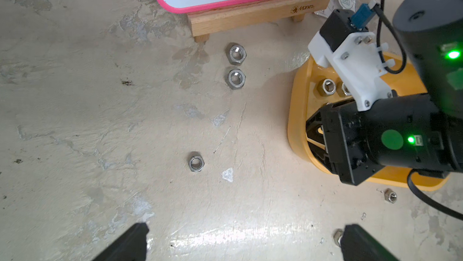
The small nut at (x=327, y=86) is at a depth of 0.313 meters.
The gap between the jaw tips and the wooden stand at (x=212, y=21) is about 0.203 meters.
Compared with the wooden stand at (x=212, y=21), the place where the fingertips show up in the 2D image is lower.
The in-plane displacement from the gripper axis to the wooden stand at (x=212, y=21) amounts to 0.041 meters to the left and 0.075 meters up.
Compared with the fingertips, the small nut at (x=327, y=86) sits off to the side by 0.120 meters to the right.
